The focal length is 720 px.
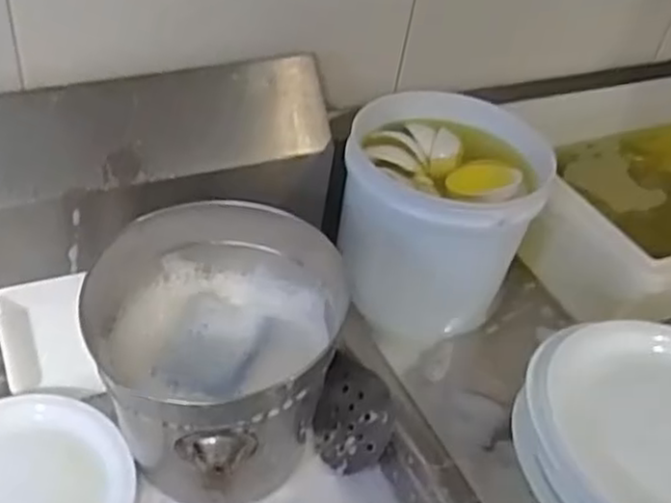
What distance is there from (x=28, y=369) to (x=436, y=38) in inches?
21.74

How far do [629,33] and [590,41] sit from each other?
58 mm

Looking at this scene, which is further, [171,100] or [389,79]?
[389,79]

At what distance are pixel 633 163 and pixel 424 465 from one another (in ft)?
1.71

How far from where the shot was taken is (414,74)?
82.5cm

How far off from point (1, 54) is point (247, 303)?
0.30m

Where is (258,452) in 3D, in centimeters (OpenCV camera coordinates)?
(-6.0, 15.6, 56.1)

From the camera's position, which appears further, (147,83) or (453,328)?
(453,328)

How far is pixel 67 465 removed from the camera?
0.62 m

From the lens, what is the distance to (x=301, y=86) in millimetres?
704

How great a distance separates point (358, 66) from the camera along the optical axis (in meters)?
0.79

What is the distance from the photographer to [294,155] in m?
0.70

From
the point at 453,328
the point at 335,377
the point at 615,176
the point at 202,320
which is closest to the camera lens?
the point at 202,320

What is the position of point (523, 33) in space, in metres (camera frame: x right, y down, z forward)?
(0.223, -0.261, 0.880)

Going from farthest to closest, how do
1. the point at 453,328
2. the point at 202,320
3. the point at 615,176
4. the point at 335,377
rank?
the point at 615,176, the point at 453,328, the point at 335,377, the point at 202,320

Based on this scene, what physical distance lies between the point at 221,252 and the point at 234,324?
0.270 feet

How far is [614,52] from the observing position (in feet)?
3.25

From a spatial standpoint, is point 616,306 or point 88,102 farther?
point 616,306

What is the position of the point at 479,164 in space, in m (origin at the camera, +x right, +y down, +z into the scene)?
(0.145, -0.089, 0.747)

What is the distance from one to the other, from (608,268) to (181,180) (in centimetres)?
41.3

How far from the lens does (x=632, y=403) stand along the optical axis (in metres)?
0.60

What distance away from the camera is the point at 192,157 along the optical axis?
2.168 ft

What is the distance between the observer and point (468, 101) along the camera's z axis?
30.84 inches
